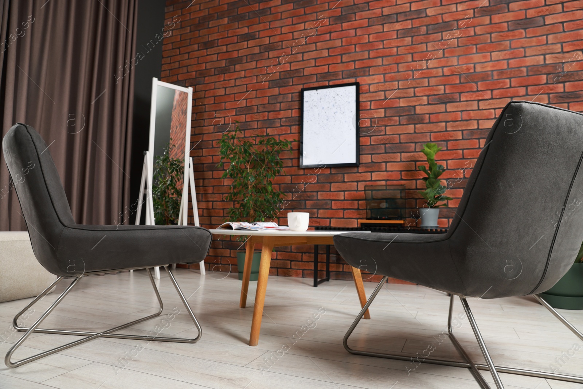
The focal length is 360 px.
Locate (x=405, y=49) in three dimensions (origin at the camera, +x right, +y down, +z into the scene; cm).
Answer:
(92, -118, 293)

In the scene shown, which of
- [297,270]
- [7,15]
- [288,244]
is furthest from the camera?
[297,270]

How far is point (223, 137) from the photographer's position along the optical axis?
3076 millimetres

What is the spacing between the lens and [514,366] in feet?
3.77

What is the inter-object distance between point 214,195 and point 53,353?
7.83 feet

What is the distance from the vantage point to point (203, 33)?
3.71 metres

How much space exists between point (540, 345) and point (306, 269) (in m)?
1.90

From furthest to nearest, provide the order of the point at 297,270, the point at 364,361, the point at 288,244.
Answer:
the point at 297,270
the point at 288,244
the point at 364,361

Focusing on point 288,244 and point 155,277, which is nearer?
point 288,244

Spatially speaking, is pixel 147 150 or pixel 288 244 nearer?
pixel 288 244

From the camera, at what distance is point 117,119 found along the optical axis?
3164 mm

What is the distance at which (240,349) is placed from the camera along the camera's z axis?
4.16ft

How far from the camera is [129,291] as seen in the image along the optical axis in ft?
7.54

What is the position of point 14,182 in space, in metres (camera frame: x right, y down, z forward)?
(-0.88, -0.04, 1.15)

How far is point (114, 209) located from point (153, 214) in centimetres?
33

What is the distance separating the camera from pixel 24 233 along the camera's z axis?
2020mm

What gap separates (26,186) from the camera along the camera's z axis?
1096 mm

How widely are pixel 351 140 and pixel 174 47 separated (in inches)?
88.3

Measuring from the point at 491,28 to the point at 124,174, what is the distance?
10.8 ft

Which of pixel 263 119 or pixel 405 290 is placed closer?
pixel 405 290

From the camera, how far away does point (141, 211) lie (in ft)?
10.5

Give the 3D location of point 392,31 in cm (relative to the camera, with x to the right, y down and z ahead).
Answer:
(84, -134, 298)

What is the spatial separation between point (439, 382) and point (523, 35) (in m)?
2.69
